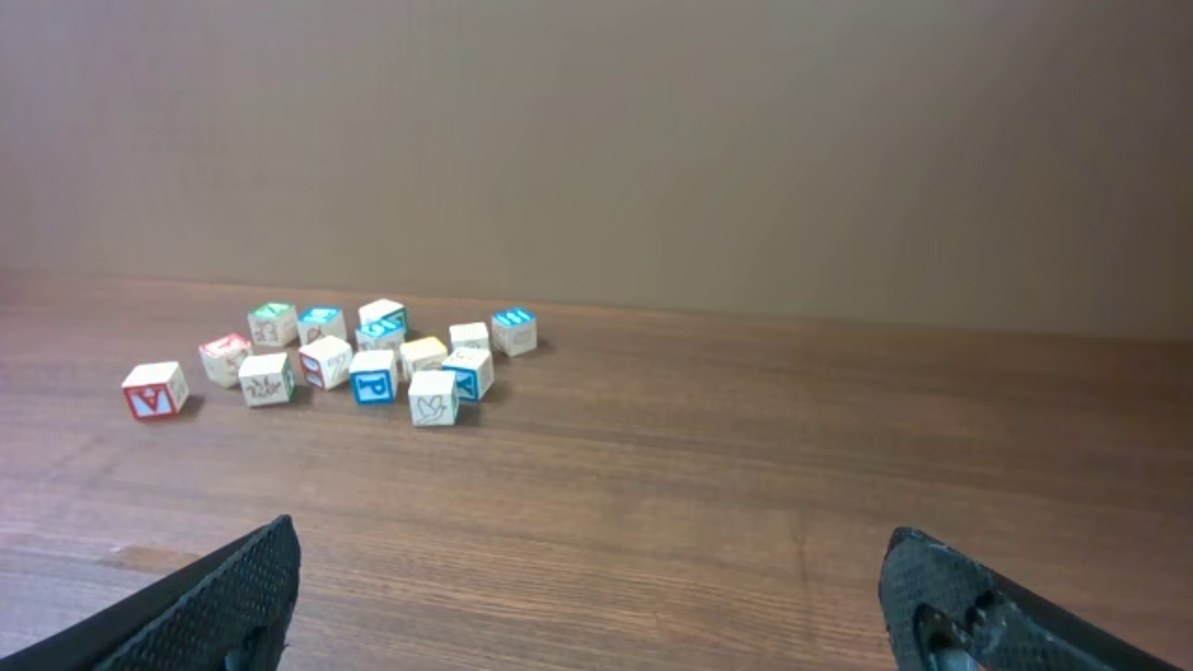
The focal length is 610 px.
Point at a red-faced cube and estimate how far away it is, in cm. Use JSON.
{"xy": [155, 388], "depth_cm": 43.9}
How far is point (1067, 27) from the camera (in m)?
0.47
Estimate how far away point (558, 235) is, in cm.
60.8
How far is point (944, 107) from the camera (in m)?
0.51
